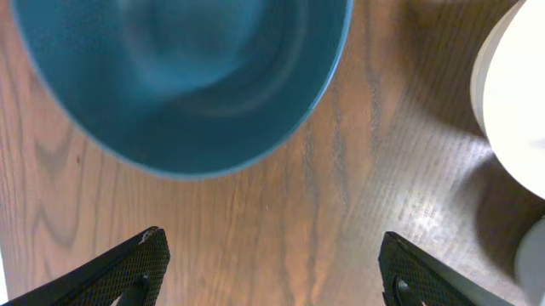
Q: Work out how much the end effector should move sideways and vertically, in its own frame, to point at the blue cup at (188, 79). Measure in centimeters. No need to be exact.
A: left by 6, up by 4
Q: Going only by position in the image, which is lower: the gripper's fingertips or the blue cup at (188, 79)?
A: the gripper's fingertips
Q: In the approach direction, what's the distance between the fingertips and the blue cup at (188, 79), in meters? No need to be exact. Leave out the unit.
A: 0.13
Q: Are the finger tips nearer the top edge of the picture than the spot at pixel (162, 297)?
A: yes
